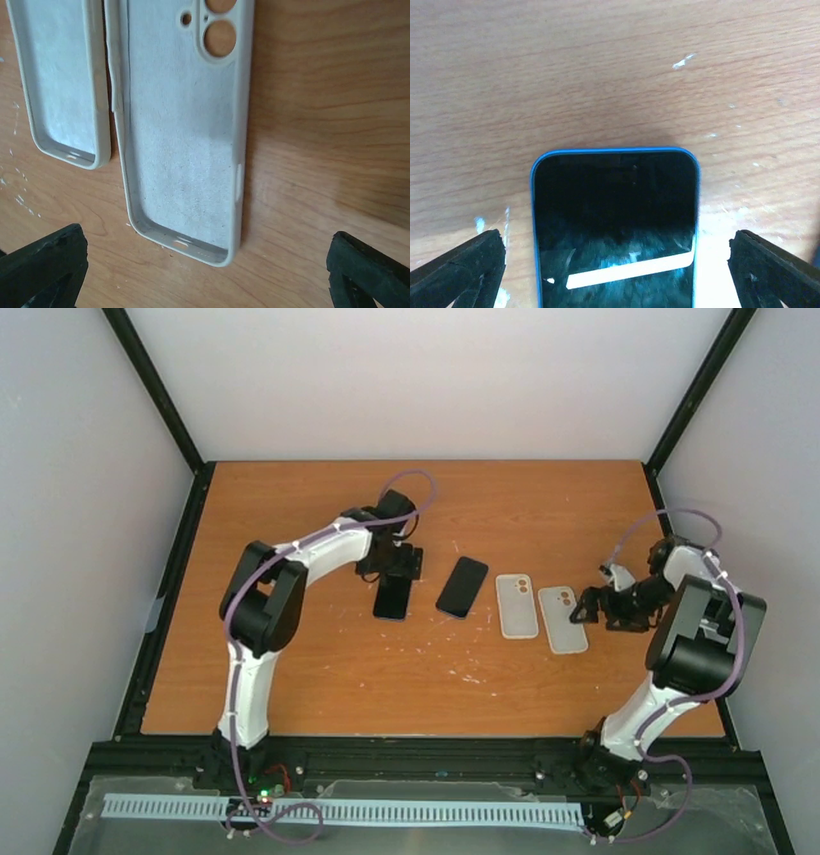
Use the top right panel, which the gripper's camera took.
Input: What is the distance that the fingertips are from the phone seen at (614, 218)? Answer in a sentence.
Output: The Euclidean distance from the gripper fingertips to the phone seen at (614, 218) is 0.7 inches.
